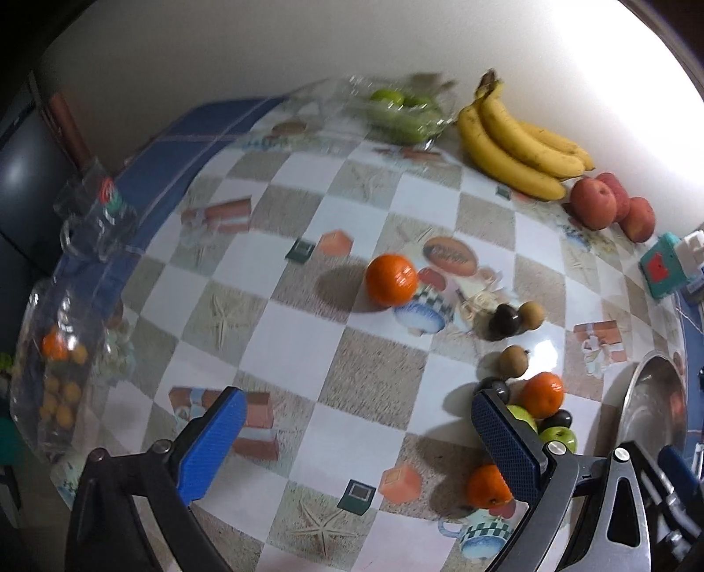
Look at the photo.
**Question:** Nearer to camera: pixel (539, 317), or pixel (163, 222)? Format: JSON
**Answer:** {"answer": "pixel (539, 317)"}

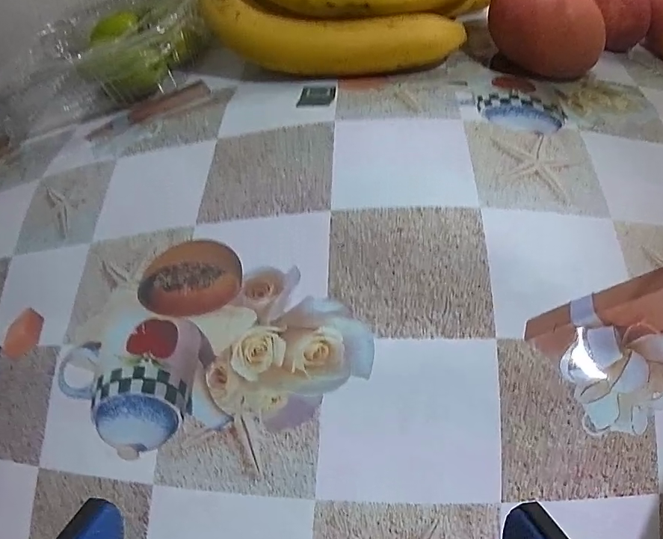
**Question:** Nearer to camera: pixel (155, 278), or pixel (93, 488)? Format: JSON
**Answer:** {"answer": "pixel (93, 488)"}

